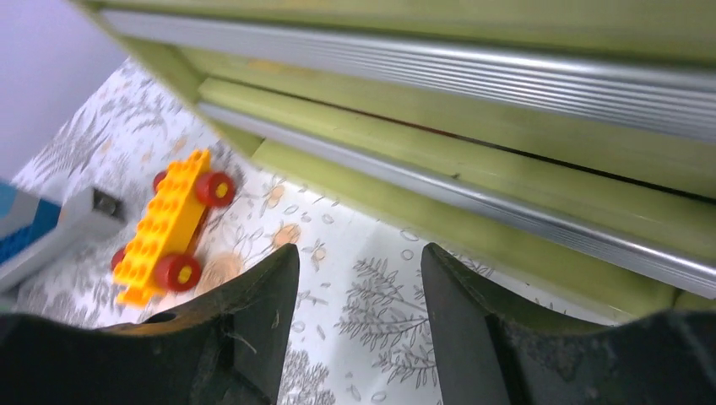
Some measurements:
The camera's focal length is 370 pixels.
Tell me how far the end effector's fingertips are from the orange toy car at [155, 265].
about 159 mm
